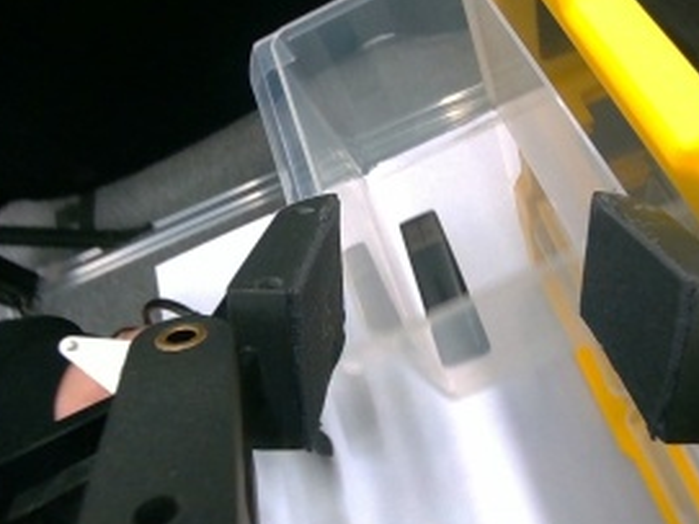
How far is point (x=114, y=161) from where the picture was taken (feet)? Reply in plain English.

The picture puts point (x=114, y=161) at a depth of 4.7 ft.

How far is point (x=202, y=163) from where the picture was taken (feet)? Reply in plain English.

The picture puts point (x=202, y=163) at a depth of 4.9 ft.

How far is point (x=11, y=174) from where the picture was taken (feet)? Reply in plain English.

The picture puts point (x=11, y=174) at a depth of 4.7 ft.

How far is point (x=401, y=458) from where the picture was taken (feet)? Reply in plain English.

The picture puts point (x=401, y=458) at a depth of 1.3 ft.

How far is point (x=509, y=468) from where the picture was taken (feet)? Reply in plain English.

The picture puts point (x=509, y=468) at a depth of 1.2 ft.

